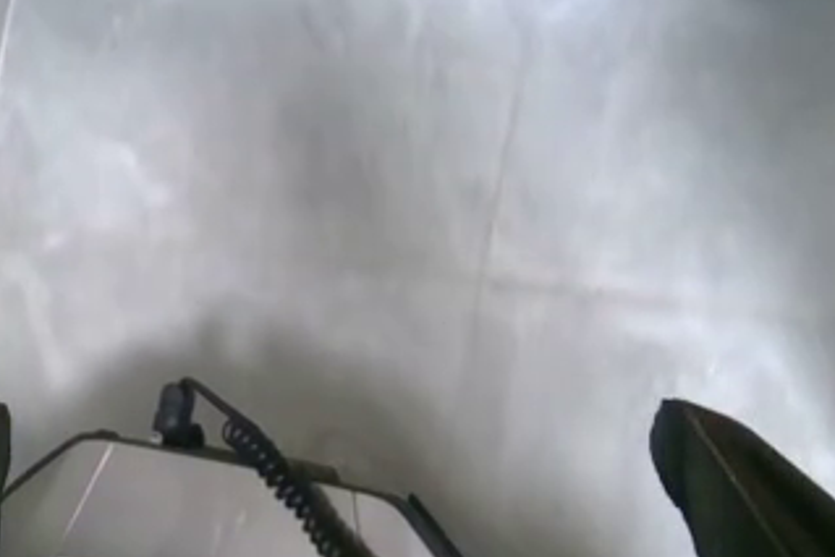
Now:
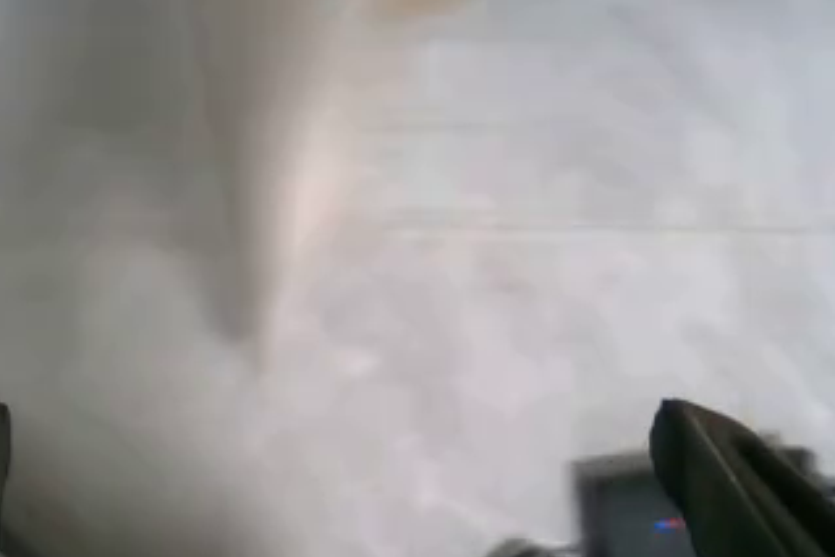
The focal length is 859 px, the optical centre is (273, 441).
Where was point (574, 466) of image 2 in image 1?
out of view
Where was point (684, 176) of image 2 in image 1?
out of view
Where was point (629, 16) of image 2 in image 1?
out of view
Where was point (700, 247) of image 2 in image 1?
out of view
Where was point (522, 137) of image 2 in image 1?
out of view
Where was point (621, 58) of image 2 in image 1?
out of view
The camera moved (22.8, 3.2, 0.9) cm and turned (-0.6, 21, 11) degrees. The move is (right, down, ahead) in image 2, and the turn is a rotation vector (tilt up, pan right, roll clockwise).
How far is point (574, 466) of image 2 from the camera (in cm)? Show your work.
Same point in image 1: out of view, so can't triangulate
Depth ~ 77.6 cm
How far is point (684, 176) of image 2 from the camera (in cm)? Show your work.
Same point in image 1: out of view, so can't triangulate
Depth ~ 78.6 cm
